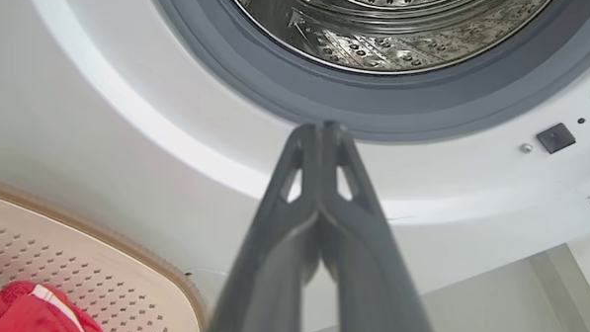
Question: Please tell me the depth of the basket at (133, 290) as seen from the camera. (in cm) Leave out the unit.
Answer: 47.6

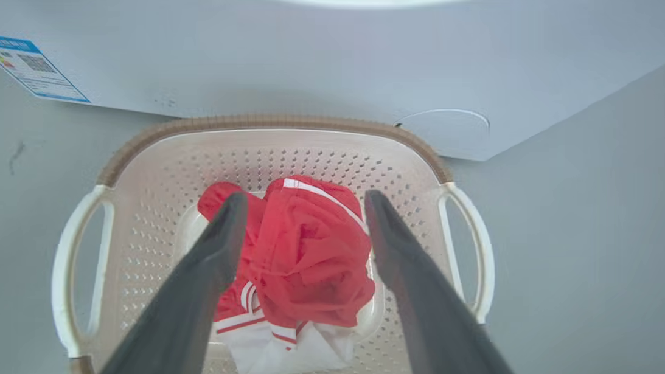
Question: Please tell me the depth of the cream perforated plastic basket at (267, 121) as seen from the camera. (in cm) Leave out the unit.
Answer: 25.5

